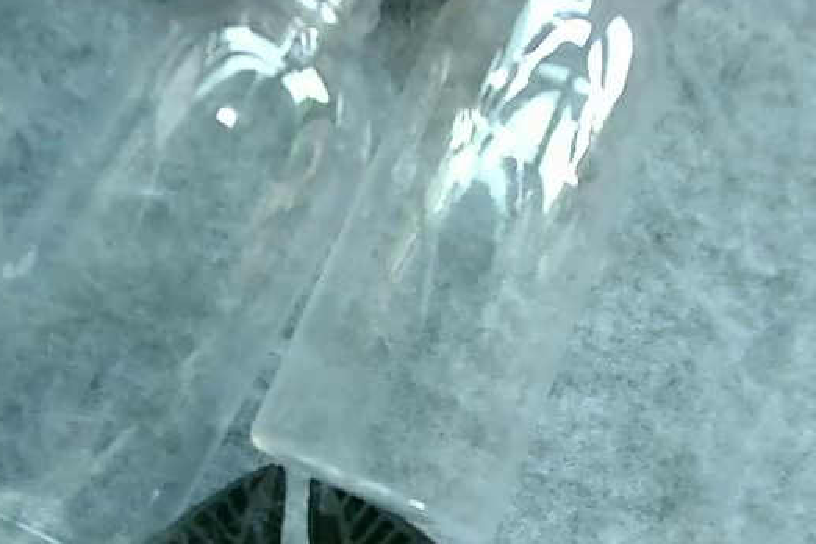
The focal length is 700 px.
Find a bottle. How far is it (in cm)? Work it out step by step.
Position in the image: (410, 388)
Opposite edges: (362, 186), (591, 282)
Size in pixels = √((591 − 362)² + (282 − 186)²) = 248 px
Real size ≈ 5.1 cm
Depth = focal length × real size / size in pixels = 700 × 5.1 / 248 = 14.4 cm
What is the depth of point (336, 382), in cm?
13.3
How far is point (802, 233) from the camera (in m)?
0.154
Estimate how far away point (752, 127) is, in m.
0.153
